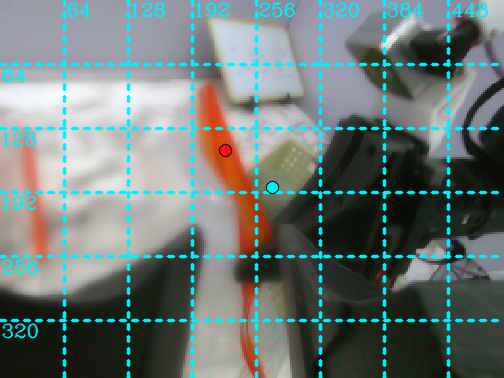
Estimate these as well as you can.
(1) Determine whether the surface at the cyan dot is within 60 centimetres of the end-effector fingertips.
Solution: Yes
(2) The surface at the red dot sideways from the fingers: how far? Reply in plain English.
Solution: 0.9 centimetres to the left to line up with the surface at the red dot.
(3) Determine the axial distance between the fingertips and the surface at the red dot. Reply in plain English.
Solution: Approximately 5.1 centimetres.
